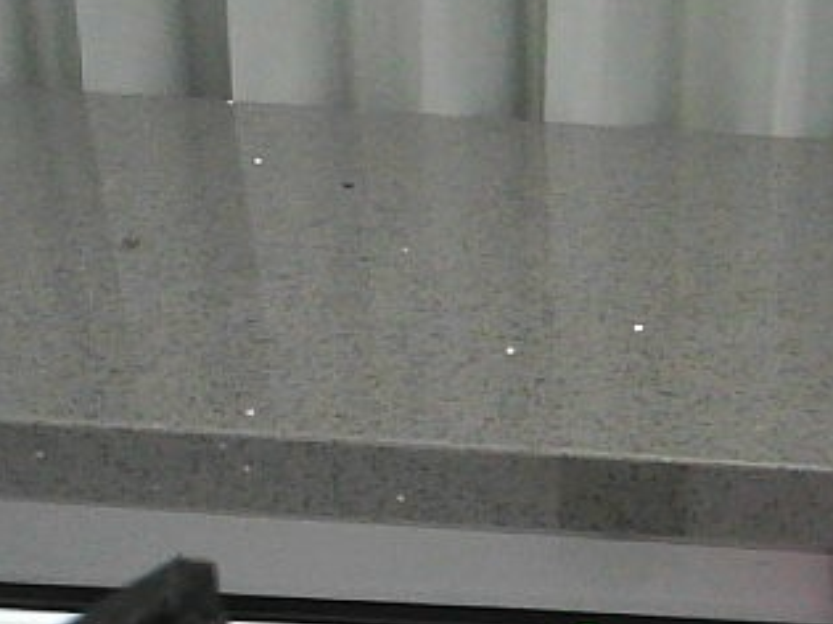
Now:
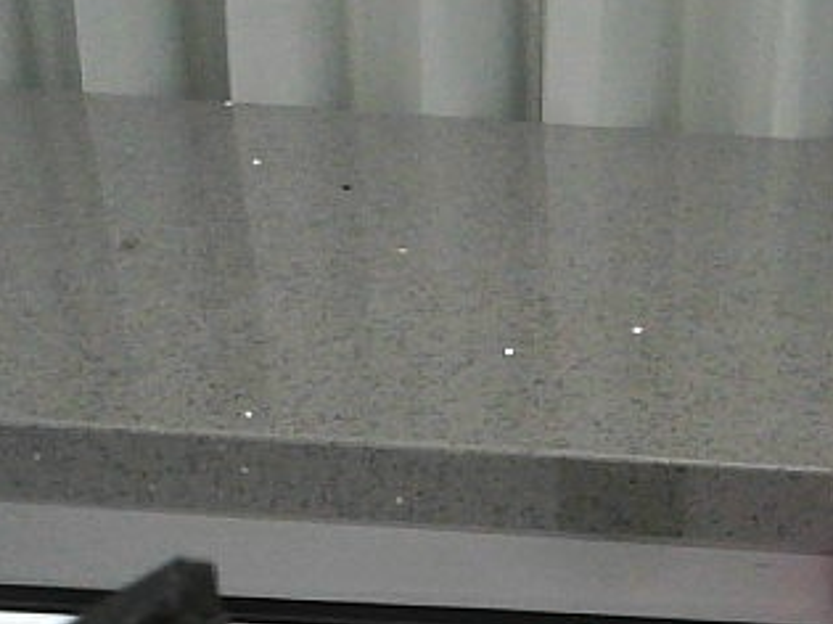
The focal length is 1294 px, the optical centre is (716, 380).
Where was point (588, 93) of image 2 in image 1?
[590, 92]
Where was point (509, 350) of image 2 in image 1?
[510, 349]
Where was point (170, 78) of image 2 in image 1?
[172, 76]
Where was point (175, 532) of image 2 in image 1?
[177, 530]
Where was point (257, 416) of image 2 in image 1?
[259, 414]
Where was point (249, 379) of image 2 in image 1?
[251, 377]
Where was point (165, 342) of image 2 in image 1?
[166, 340]
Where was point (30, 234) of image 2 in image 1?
[32, 232]
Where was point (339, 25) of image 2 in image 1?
[341, 24]
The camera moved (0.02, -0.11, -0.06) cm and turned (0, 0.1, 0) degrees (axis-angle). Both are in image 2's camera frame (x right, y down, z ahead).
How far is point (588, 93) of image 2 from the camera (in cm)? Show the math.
Match in image 1: (590, 92)
Lens distortion: small
Without the rotation = (590, 92) rotated by (0, -0.1, 0) degrees = (588, 92)
Disparity in y = 92 - 93 = -1 px, too small to triangulate
Depth ~ 114.1 cm
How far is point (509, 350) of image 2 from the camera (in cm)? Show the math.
Match in image 1: (510, 349)
Lens distortion: small
Without the rotation = (510, 349) rotated by (0, -0.1, 0) degrees = (508, 349)
Disparity in x = 508 - 509 = -1 px, too small to triangulate
Depth ~ 66.6 cm
